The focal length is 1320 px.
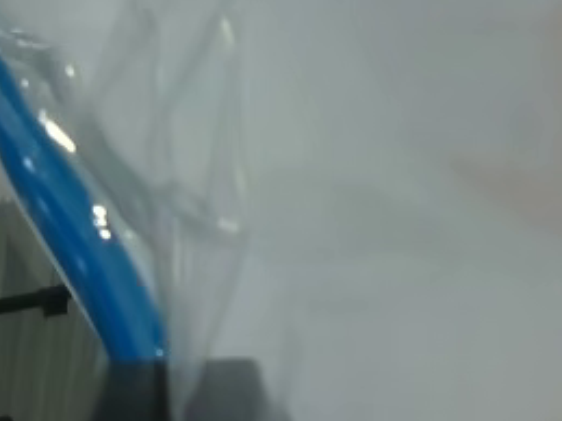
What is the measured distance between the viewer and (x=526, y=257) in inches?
11.26

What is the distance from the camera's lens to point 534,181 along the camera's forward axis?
0.285 meters

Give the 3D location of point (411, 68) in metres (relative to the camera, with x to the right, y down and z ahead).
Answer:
(0.030, -0.033, 0.312)

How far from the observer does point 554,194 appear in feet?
0.923

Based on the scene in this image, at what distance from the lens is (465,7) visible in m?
0.298

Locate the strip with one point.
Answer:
(11, 116)

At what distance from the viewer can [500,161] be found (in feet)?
0.960

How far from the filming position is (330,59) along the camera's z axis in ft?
1.100

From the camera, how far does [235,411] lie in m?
0.110

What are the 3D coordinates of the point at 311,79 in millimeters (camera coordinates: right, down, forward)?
(8, -34, 341)

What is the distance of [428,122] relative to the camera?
1.012 feet
